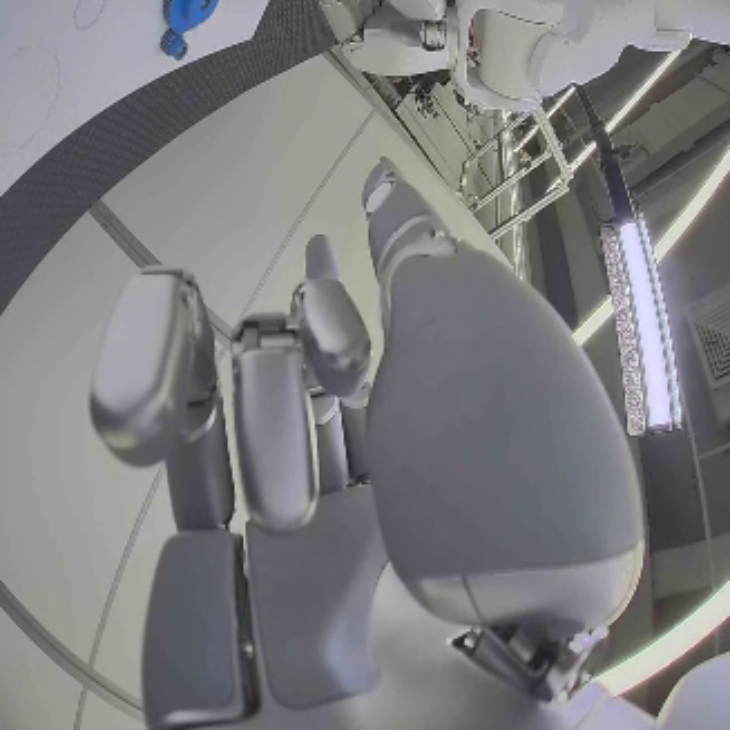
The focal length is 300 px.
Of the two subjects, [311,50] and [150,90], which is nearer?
[150,90]

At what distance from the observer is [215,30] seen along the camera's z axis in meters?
0.228

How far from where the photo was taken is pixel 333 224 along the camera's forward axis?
1.297m

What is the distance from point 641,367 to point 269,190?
4.169 ft

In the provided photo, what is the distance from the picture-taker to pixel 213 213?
99.4 centimetres

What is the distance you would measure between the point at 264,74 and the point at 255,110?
649 mm

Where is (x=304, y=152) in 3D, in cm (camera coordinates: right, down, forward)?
(-26.9, -69.8, 112.2)

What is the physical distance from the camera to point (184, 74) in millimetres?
249

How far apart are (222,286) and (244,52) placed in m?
0.856

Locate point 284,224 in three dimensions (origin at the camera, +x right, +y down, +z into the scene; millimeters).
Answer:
(-342, -456, 1176)

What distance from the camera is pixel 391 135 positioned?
47.75 inches

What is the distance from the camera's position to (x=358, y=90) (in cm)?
112.0

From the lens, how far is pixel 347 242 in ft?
4.416

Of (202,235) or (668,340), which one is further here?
(202,235)

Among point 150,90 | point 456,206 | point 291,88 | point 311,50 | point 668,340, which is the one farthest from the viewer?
point 456,206

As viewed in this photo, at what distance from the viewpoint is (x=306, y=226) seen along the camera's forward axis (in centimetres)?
123.1

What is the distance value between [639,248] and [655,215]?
276.4cm

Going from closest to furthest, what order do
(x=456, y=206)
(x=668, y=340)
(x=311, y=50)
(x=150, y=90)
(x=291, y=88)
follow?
(x=150, y=90) → (x=668, y=340) → (x=311, y=50) → (x=291, y=88) → (x=456, y=206)

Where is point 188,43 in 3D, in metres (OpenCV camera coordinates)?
(-0.196, -0.255, 0.211)

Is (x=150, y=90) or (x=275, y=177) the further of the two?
(x=275, y=177)

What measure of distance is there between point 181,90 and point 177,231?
814 mm

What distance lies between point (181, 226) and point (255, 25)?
836 mm

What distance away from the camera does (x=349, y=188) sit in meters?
1.290
